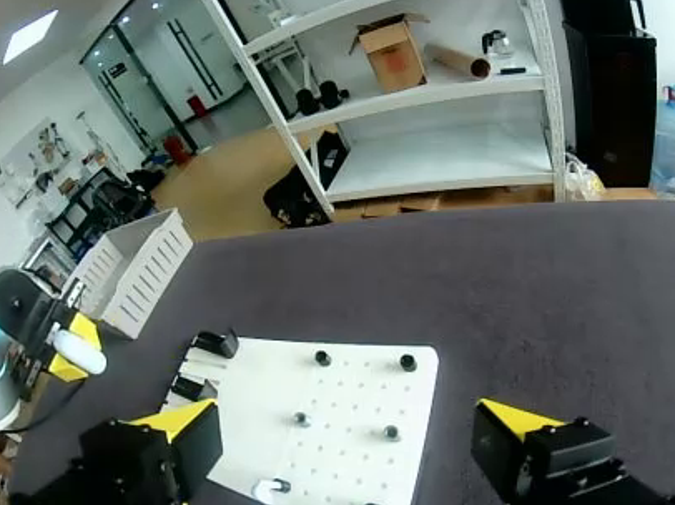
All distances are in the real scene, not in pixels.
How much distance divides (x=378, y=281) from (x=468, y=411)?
0.558ft

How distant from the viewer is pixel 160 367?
0.415 metres

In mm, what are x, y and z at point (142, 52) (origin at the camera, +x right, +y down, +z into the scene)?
(-2421, -2525, 3336)

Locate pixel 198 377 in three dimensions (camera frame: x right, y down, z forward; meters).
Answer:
(-0.160, 0.139, 0.361)

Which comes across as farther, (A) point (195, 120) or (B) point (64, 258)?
(A) point (195, 120)

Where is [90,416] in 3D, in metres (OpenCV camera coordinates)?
(-0.394, 0.243, 0.407)

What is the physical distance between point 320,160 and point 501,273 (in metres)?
1.727

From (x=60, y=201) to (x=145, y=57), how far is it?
6.547ft

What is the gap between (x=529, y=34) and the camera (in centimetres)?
118.9

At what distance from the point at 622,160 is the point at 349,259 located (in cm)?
142.7

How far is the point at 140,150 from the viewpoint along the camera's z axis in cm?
429.3

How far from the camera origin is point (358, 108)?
1320 mm

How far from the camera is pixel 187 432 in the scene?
0.257 feet

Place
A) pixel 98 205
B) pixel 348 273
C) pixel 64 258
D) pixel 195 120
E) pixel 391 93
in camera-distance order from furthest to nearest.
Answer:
1. pixel 195 120
2. pixel 64 258
3. pixel 98 205
4. pixel 391 93
5. pixel 348 273

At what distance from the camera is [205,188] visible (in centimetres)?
318.4

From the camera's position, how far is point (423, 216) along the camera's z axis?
41.3 cm

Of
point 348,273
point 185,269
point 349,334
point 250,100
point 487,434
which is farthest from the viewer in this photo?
point 250,100

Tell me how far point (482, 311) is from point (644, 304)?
6.09 inches

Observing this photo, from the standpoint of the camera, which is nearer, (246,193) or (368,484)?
(368,484)

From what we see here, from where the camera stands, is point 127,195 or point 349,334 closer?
point 349,334

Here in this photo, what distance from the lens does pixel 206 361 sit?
376mm

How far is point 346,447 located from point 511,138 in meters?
1.643

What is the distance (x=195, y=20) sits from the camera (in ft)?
9.681
